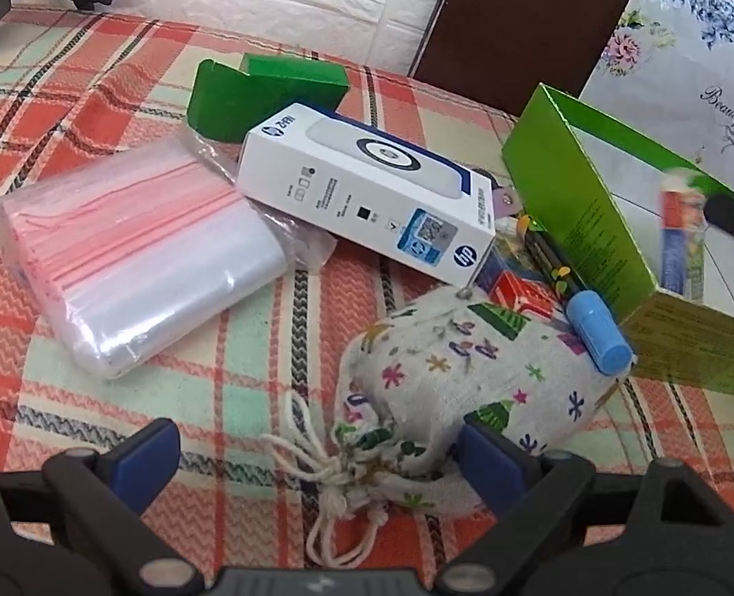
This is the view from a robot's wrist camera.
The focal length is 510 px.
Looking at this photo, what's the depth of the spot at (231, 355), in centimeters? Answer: about 20.0 centimeters
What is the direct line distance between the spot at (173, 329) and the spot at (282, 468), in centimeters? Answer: about 6.5 centimeters
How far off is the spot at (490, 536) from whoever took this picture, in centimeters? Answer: about 7.0 centimeters
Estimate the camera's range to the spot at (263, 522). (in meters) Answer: about 0.163 meters
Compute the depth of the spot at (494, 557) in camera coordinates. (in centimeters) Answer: about 6.5 centimeters
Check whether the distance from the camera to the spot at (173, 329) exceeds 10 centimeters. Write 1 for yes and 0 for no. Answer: 1
